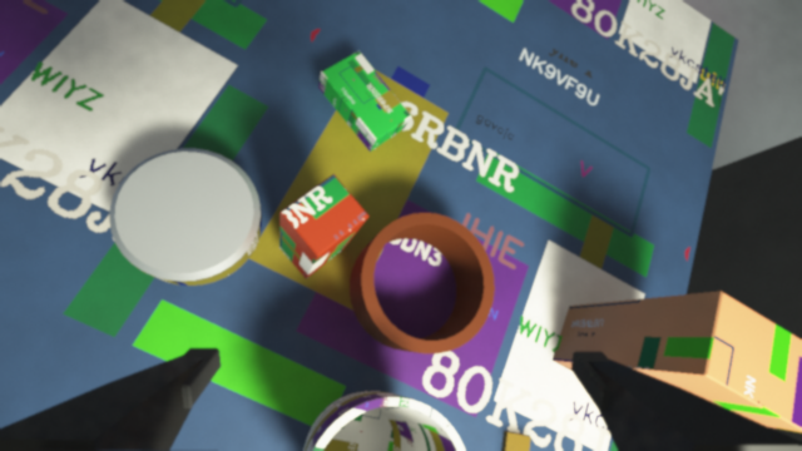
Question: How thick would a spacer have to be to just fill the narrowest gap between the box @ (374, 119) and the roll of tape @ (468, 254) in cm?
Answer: 6.6 centimetres

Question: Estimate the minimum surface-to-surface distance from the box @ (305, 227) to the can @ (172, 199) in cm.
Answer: 1.4 centimetres

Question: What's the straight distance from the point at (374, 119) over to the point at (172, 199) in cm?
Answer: 14.9 centimetres

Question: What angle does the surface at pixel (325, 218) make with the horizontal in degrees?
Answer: 0°

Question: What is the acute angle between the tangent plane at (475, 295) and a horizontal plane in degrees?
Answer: 90°

